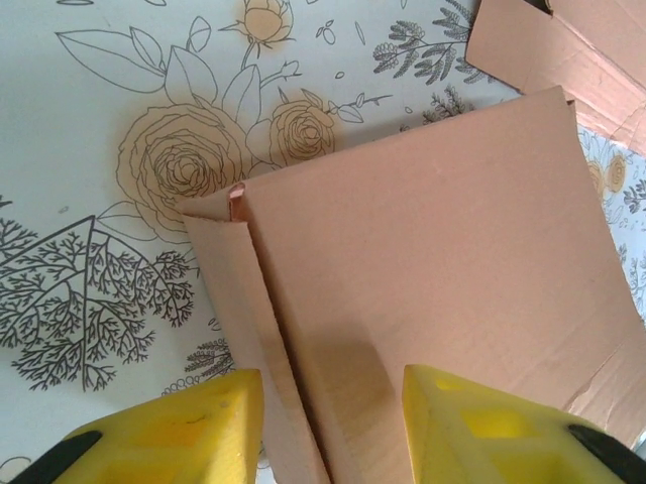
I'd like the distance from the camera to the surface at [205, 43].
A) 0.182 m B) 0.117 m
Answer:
B
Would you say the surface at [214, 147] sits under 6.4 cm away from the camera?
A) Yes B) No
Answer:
B
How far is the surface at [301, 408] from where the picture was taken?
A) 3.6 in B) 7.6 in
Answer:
A
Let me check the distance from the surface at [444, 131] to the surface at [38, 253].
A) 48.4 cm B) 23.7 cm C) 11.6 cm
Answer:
C
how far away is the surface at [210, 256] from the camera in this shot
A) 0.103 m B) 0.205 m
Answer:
A
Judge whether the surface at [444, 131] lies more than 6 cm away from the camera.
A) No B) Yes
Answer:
B
